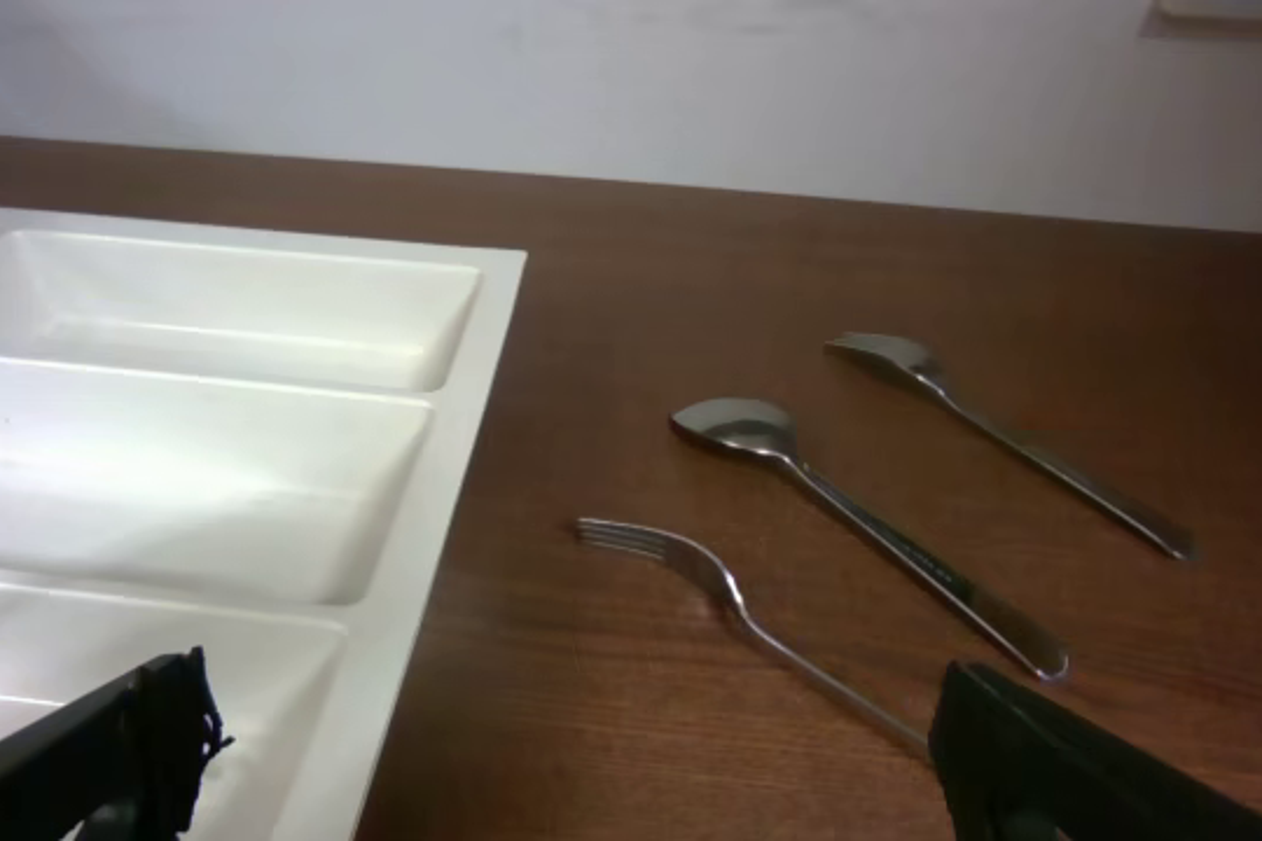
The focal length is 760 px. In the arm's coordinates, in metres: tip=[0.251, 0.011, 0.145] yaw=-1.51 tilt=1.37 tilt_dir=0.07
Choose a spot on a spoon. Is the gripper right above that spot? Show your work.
Spoon: pixel (746, 428)
Spot straight below the gripper: below the image
Offset right in the image ≈ 0.079 m
Offset up in the image ≈ 0.225 m
Image right, in the arm's axes = (cos(yaw), sin(yaw)) = (cos(-1.51), sin(-1.51)) = (0.061, -0.998)
Image up, in the arm's axes = (-sin(yaw), cos(yaw)) = (0.998, 0.061)
Move = offset right × image right + offset up × image up = 0.079 × (0.061, -0.998) + 0.225 × (0.998, 0.061) = (0.229, -0.065) m
Goal = tip + move = (0.251, 0.011) + (0.229, -0.065) = (0.480, -0.054) m
Distance to move = √(0.229² + (-0.065)²) = 0.238 m
Lined up (within 0.02 m)? 0.238 ≥ 0.02, so no
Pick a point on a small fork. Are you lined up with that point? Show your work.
Small fork: pixel (648, 540)
Spot straight below the gripper: below the image
Offset right in the image ≈ 0.029 m
Offset up in the image ≈ 0.166 m
Image right, in the arm's axes = (cos(yaw), sin(yaw)) = (cos(-1.51), sin(-1.51)) = (0.061, -0.998)
Image up, in the arm's axes = (-sin(yaw), cos(yaw)) = (0.998, 0.061)
Move = offset right × image right + offset up × image up = 0.029 × (0.061, -0.998) + 0.166 × (0.998, 0.061) = (0.167, -0.019) m
Goal = tip + move = (0.251, 0.011) + (0.167, -0.019) = (0.418, -0.008) m
Distance to move = √(0.167² + (-0.019)²) = 0.168 m
Lined up (within 0.02 m)? 0.168 ≥ 0.02, so no
